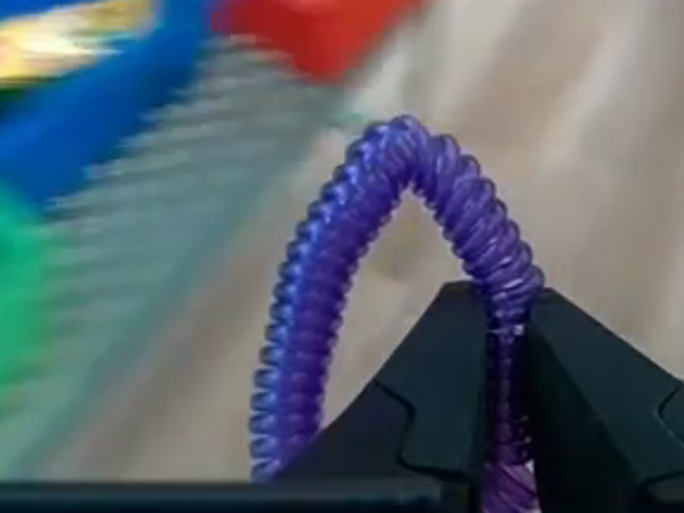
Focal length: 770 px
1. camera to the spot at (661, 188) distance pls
It's about 455 millimeters away.
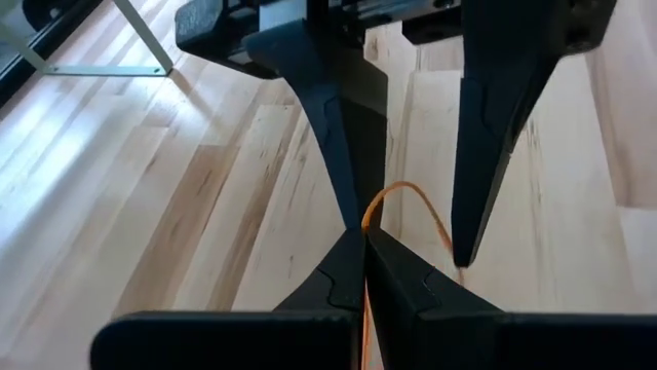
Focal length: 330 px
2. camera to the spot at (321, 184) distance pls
It's about 247 millimeters away.
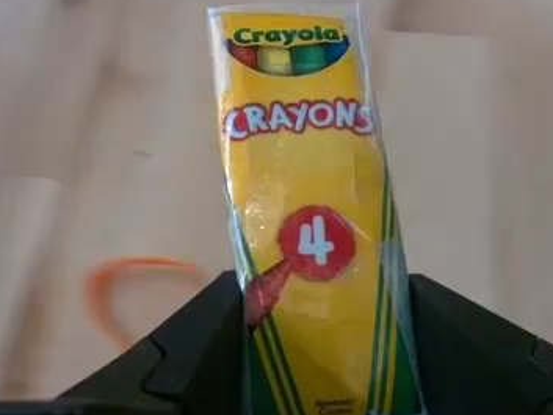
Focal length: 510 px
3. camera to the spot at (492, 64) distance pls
It's about 223 millimeters away.
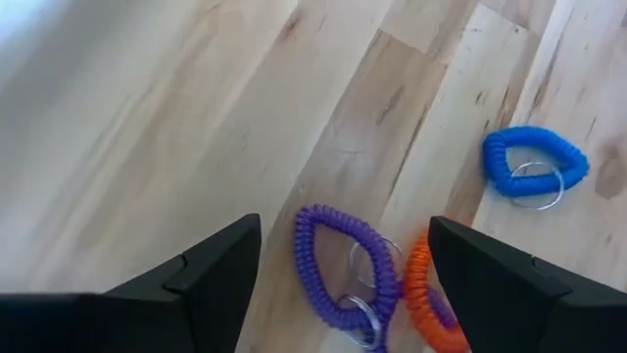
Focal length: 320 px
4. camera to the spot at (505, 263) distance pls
It's about 70 millimeters away.
